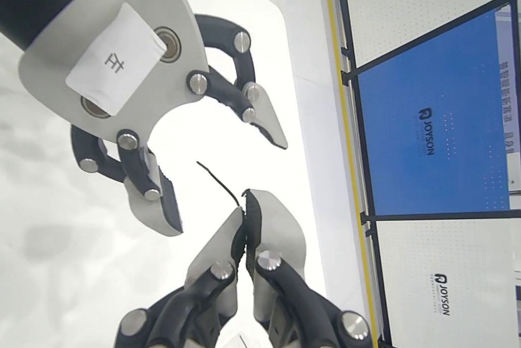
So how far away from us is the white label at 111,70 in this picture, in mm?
approx. 90 millimetres
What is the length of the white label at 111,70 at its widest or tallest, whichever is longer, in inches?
approx. 1.5 inches
